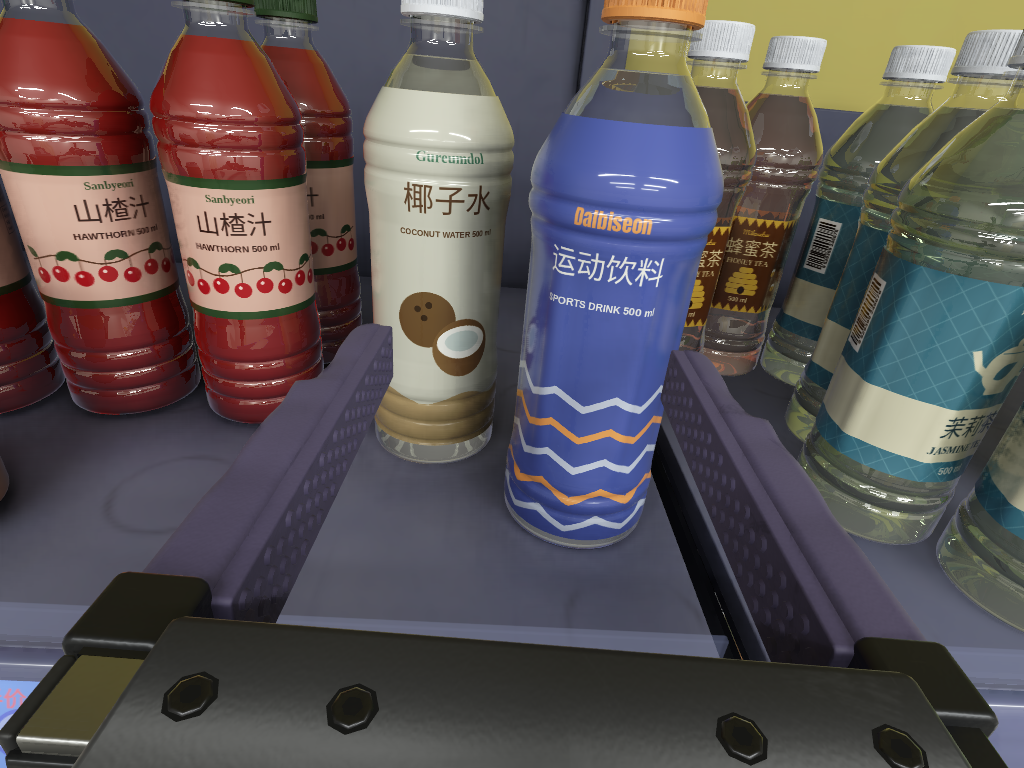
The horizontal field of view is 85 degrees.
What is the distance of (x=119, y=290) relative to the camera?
0.28 meters

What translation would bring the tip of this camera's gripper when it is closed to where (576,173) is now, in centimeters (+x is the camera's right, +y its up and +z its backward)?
(1.5, 6.0, -0.8)

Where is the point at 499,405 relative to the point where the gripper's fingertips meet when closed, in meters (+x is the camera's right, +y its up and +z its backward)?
(-0.013, -0.019, -0.179)

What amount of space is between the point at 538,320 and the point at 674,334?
0.168 ft

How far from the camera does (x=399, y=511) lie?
0.841 feet

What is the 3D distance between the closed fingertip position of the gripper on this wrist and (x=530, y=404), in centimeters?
6.2

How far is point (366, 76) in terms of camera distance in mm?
472

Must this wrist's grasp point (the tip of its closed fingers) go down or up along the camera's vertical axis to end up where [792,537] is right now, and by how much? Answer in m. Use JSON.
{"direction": "down", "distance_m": 0.032}

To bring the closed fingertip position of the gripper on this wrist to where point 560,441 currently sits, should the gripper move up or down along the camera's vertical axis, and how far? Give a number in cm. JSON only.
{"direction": "down", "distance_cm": 2.9}

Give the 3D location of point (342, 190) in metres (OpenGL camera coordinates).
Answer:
(-0.101, 0.115, -0.336)

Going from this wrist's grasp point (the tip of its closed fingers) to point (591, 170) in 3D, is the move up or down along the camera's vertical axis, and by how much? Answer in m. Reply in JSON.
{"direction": "up", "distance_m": 0.059}

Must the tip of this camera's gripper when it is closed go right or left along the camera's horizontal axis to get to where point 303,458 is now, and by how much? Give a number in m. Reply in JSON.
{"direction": "left", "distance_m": 0.044}

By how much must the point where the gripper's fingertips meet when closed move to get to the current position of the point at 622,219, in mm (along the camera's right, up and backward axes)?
(29, 45, -7)

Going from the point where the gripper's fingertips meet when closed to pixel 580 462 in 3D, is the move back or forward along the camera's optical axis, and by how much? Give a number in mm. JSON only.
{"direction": "forward", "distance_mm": 56}

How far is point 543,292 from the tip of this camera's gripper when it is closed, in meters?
0.05

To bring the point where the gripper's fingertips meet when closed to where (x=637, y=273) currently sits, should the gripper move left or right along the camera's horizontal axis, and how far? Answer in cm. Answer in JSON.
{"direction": "right", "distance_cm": 3.6}

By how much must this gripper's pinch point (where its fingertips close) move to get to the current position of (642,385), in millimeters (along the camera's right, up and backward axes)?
(43, -7, -42)

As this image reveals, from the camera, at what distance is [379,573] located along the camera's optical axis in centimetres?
22.4

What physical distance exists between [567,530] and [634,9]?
18.6cm

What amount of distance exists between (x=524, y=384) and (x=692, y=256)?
8.2 centimetres
